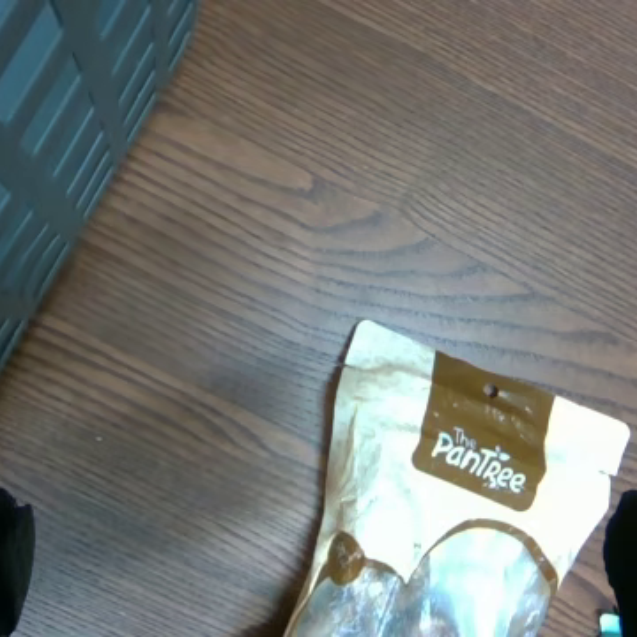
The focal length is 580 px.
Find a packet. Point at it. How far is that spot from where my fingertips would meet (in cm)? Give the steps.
Where the fingertips would meet: pixel (294, 523), depth ≈ 9.5 cm
Packet: pixel (476, 460), depth ≈ 27.7 cm
Forward = object depth − fingertip depth = 27.7 − 9.5 = 18.2 cm
Right of the fingertips ≈ 8.6 cm
Down from the fingertips ≈ 3.4 cm
Distance = √(forward² + right² + down²) = √(18.2² + 8.6² + 3.4²) = 20.4 cm
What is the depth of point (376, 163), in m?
0.304
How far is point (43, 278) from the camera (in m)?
0.244
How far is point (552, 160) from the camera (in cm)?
31.6
